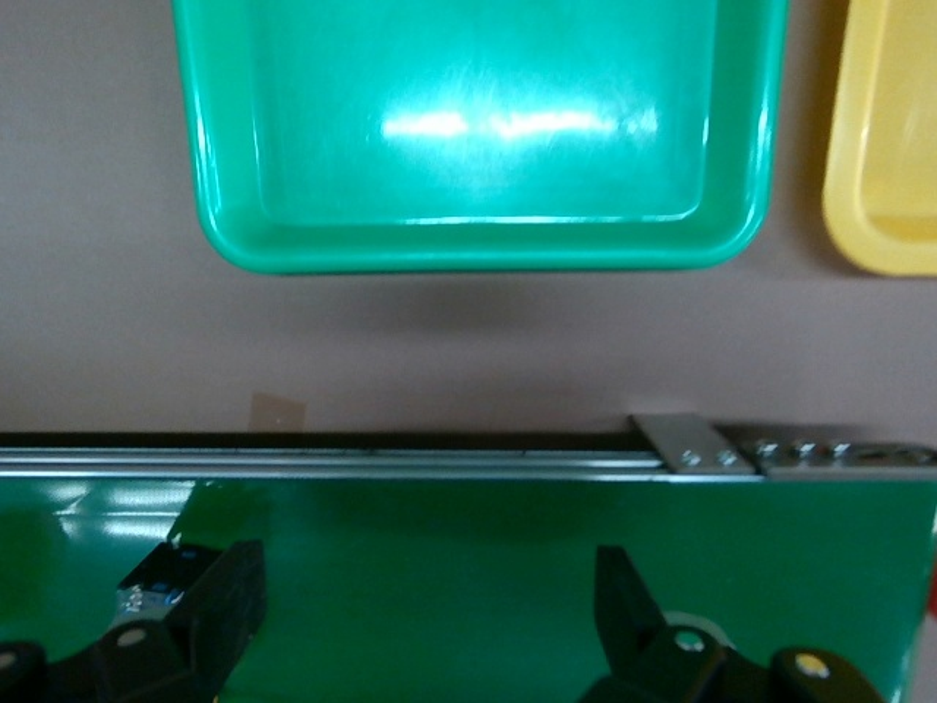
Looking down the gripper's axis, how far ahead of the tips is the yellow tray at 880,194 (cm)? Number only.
10.8
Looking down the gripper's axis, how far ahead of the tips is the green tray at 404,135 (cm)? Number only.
11.9
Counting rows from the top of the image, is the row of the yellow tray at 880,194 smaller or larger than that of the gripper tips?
smaller
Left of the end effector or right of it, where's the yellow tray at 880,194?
right
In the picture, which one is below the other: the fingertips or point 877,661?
point 877,661
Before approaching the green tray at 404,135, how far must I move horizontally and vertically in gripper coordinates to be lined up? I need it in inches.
left 0.8; up 5.9
